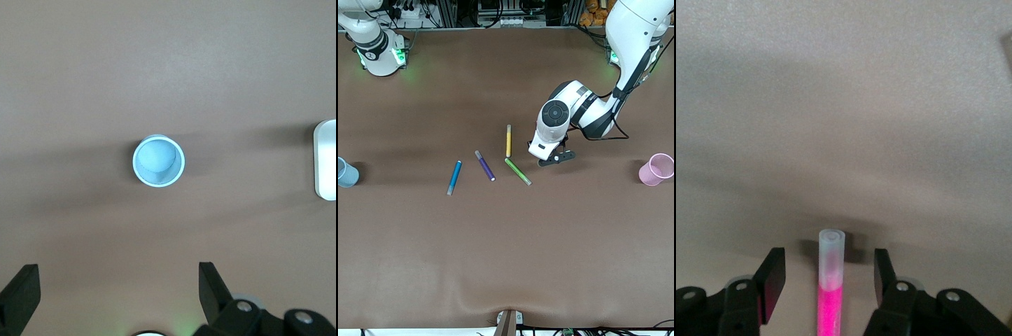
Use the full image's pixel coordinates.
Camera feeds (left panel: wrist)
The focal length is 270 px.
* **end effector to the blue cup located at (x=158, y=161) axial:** 0.407 m
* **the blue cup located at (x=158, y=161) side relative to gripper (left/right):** right
